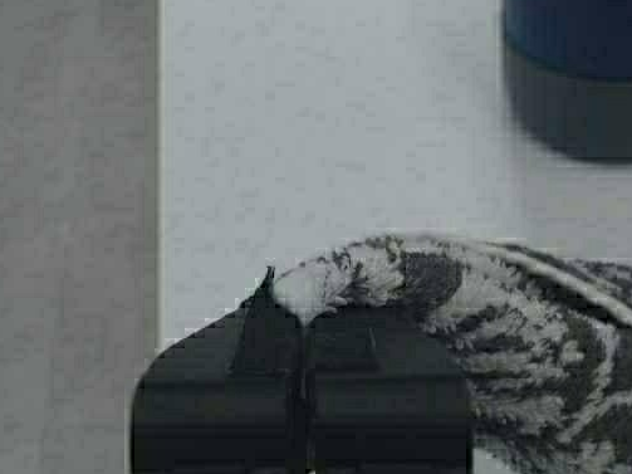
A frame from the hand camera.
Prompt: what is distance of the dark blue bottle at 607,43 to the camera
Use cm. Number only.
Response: 27.0

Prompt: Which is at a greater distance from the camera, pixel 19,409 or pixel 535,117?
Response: pixel 19,409

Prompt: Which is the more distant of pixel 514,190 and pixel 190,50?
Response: pixel 190,50

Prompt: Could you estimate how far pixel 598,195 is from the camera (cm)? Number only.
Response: 30.7

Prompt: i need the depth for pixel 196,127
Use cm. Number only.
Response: 37.7

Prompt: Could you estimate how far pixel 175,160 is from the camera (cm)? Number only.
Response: 36.5

